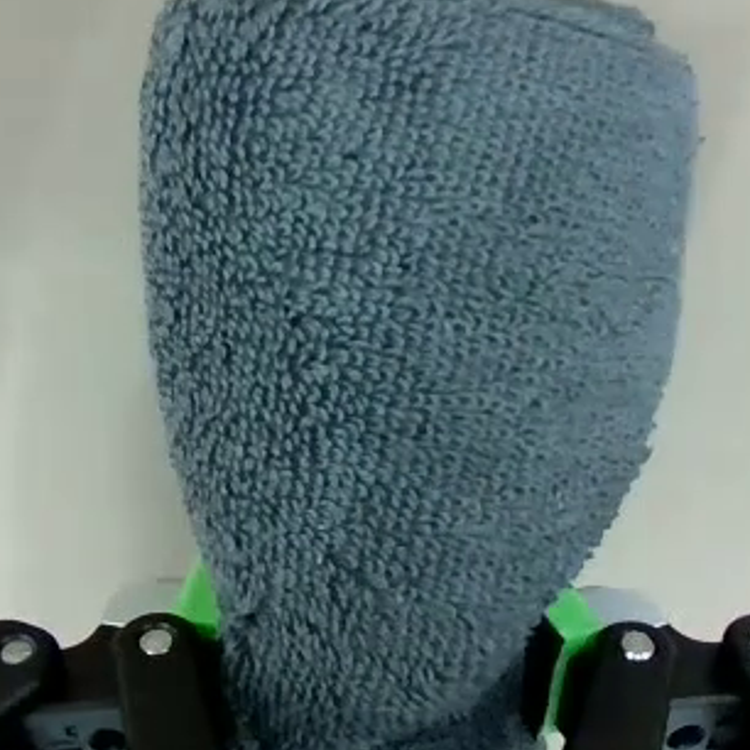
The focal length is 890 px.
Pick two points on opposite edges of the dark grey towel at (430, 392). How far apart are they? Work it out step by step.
True span ~ 6.2 cm
Endpoints: (160, 392), (662, 392)
Apparent span = 662 - 160 = 502 px
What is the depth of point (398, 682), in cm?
10.3
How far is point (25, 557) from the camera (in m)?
0.212
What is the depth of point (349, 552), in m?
0.097
